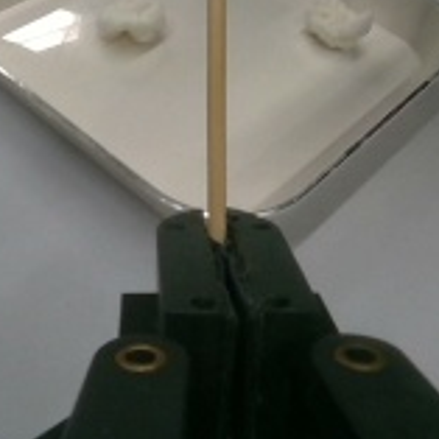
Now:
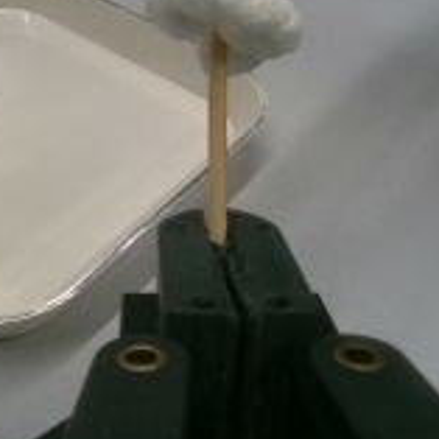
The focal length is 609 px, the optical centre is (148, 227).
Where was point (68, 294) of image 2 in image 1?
[291, 202]
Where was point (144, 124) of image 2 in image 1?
[333, 53]
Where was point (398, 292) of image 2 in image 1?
out of view
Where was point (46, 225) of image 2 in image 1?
[250, 141]
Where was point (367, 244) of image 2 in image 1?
out of view
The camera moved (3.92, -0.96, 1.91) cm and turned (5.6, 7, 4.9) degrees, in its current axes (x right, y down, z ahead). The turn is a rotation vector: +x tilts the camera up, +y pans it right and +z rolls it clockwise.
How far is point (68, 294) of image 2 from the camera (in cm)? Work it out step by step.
In image 1: (291, 202)
Lens distortion: small
With the camera's turn undone = (291, 202) rotated by (-5.6, -7, -4.9) degrees = (214, 253)
Disparity in x = 214 - 68 = 146 px
Pixels from centre = 214 - 148 = 66 px
Depth = (focal length · move right - pixels from centre · move ahead) / disparity = (609 · 3.92 - 66 · 1.91) / 146 = (2387.28 - 126.06) / 146 = 2261.22 / 146 = 15.5 cm
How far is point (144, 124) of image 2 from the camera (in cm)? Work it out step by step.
In image 1: (333, 53)
Lens distortion: small
With the camera's turn undone = (333, 53) rotated by (-5.6, -7, -4.9) degrees = (239, 108)
Disparity in x = 239 - 144 = 95 px
Pixels from centre = 239 - 148 = 91 px
Depth = (focal length · move right - pixels from centre · move ahead) / disparity = (609 · 3.92 - 91 · 1.91) / 95 = (2387.28 - 173.81) / 95 = 2213.47 / 95 = 23.3 cm
